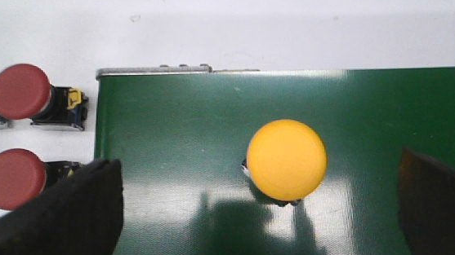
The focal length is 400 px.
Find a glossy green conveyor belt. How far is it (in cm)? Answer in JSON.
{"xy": [201, 243], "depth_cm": 24.3}
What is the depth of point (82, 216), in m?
0.081
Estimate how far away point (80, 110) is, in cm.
31.4
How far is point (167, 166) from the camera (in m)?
0.256
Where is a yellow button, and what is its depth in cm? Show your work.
Location: (286, 151)
Edge pixels: (286, 119), (286, 200)
Apparent span = 200 - 119 = 81 px
True span ~ 3.3 cm
Depth = focal length * true span / apparent span = 400 * 3.3 / 81 = 16.3 cm
